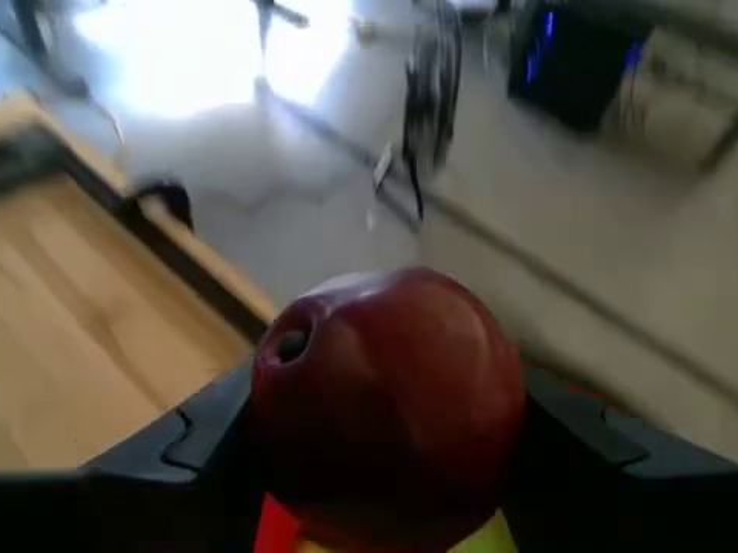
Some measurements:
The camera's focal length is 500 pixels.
Distance from camera: which is greater, the point at (x=548, y=42) or the dark-red toy plum at (x=386, y=403)?
point at (x=548, y=42)
camera to the point at (x=649, y=372) distance pls
Use feet. Leave out the unit.
5.2
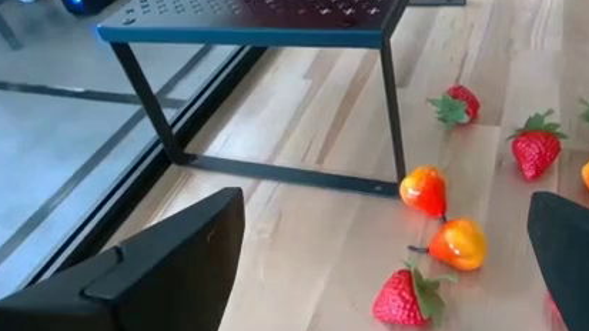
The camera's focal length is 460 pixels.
Distance from camera: which is greater, the point at (x=109, y=163) or the point at (x=411, y=130)?
point at (x=109, y=163)
camera to the point at (x=10, y=164) distance pls
Use feet. Leave out the unit.
6.8
